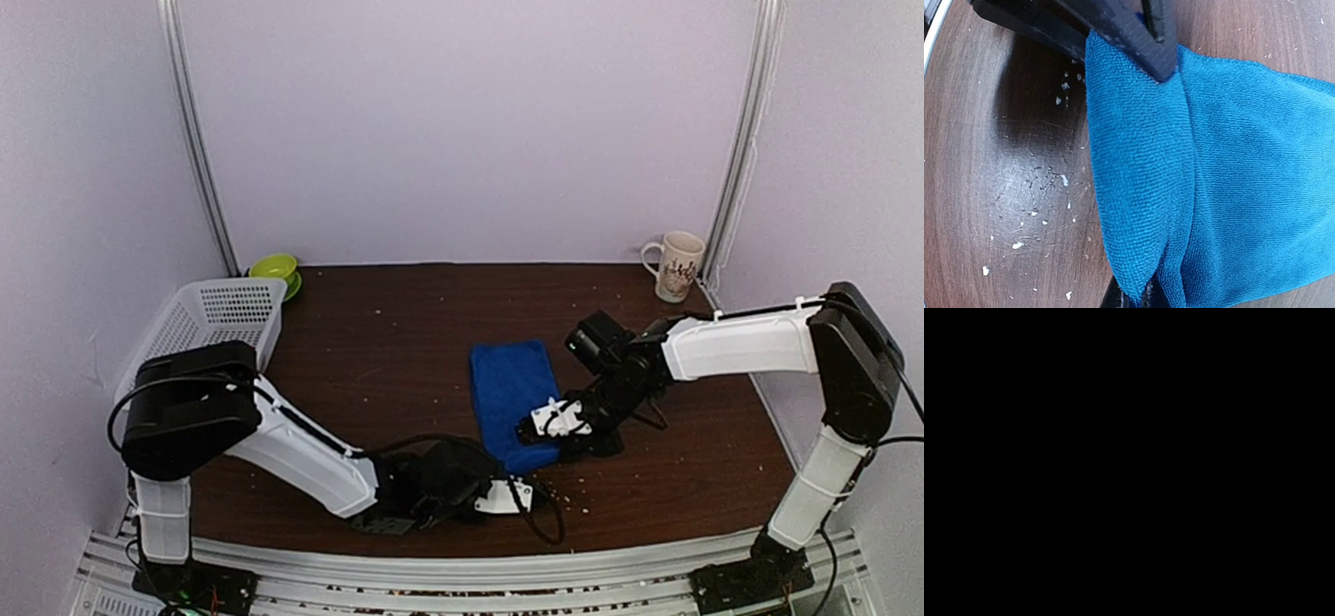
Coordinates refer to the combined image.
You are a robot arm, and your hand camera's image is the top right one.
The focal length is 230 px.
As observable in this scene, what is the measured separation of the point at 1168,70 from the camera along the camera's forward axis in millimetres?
89

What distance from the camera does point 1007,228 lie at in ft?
0.358

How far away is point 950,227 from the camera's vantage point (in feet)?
0.346

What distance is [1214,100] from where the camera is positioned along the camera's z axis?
0.354 feet

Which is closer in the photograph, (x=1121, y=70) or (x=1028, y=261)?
(x=1121, y=70)

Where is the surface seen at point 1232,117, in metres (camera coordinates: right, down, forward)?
(0.053, -0.019, 0.108)

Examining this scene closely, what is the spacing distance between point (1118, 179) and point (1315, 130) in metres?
0.129

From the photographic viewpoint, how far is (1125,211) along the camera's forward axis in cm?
7.2

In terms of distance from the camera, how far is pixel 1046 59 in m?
0.110

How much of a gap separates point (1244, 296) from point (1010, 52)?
20.1 cm

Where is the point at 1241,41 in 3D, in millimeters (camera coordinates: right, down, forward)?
(69, -69, 119)

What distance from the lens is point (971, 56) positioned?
10.5 cm

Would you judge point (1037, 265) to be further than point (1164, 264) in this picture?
Yes

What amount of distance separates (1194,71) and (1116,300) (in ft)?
0.346

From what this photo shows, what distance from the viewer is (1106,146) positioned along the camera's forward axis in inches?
2.97
